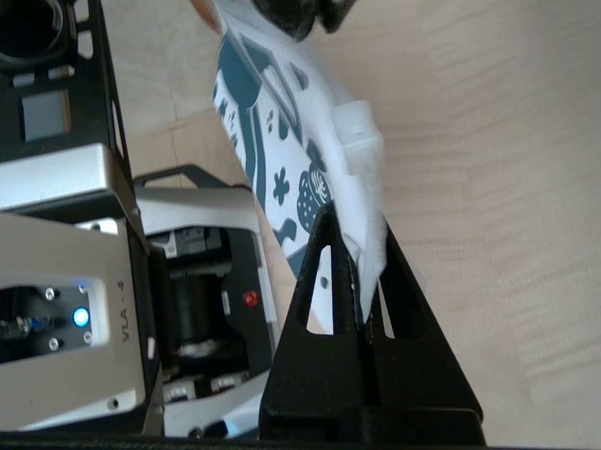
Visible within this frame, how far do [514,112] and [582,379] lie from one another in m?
0.14

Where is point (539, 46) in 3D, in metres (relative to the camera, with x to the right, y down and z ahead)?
(0.141, -0.105, 0.228)

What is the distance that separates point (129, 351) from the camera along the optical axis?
407 millimetres

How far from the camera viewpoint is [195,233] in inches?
33.49

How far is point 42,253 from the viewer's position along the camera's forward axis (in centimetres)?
31.5

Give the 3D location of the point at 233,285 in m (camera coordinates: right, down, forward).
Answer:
(-0.132, 0.120, 0.801)

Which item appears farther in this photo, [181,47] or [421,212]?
[181,47]

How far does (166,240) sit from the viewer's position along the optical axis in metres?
0.86

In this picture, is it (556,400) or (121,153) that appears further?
(121,153)

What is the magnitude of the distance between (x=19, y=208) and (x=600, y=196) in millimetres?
528

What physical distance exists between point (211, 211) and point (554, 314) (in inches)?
27.59

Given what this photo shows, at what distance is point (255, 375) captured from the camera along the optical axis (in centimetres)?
76.3

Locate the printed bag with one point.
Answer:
(287, 144)

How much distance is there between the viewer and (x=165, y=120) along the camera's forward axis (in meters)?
1.23

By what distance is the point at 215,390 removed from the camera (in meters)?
0.86

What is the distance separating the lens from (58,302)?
45.3 cm

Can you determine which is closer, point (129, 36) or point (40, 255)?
point (40, 255)

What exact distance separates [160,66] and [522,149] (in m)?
1.28
